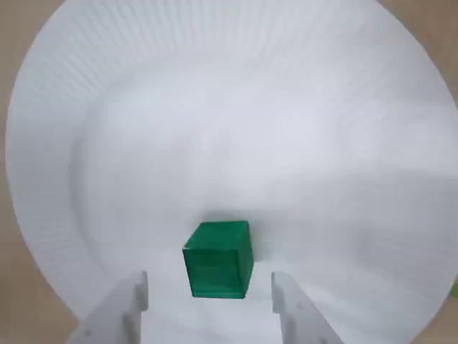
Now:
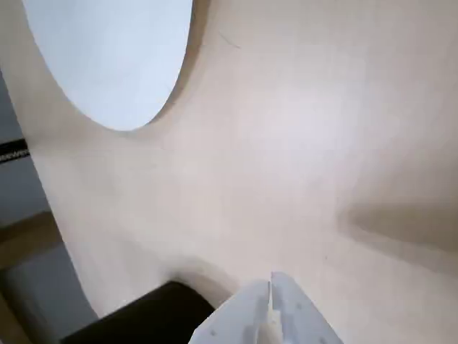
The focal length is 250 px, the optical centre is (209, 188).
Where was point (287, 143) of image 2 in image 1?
out of view
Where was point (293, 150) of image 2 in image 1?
out of view
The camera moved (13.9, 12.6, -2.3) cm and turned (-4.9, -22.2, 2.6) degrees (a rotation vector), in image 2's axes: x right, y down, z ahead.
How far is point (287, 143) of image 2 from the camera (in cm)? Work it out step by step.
Match in image 1: out of view, so can't triangulate
Depth ≈ 11.7 cm
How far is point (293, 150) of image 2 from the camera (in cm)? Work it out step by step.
Match in image 1: out of view, so can't triangulate
Depth ≈ 11.6 cm
